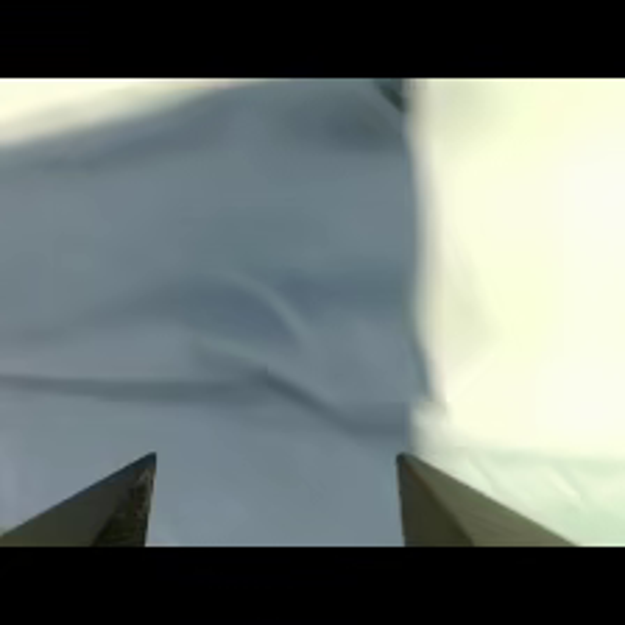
In the real scene, the surface at (x=380, y=509) and the surface at (x=458, y=364) are separated by 9 cm, point to point.
Weighing the surface at (x=316, y=238) against the surface at (x=29, y=283) for camera distance, the nearer is the surface at (x=316, y=238).
The photo places the surface at (x=486, y=472) at a depth of 28 cm.
The photo places the surface at (x=458, y=364) at a depth of 27 cm.
